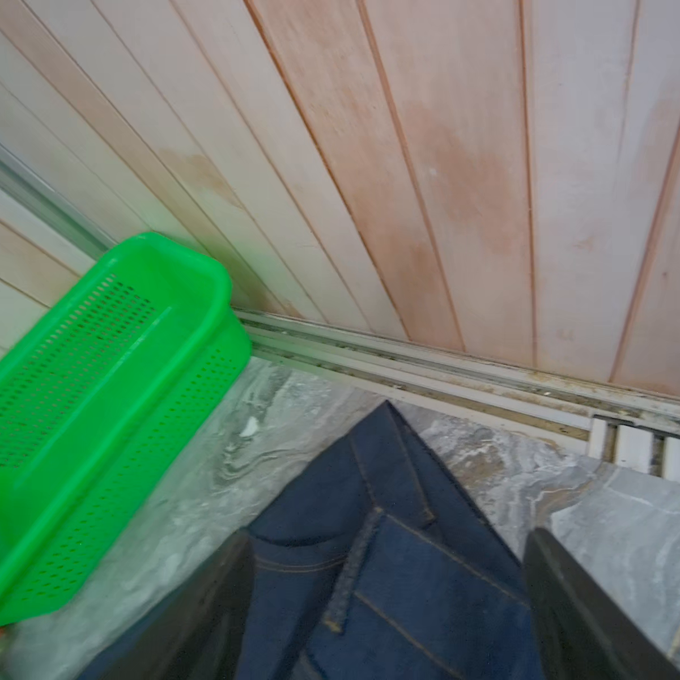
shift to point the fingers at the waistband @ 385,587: Left by 0.007 m, down by 0.184 m
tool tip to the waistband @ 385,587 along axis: 0.106 m
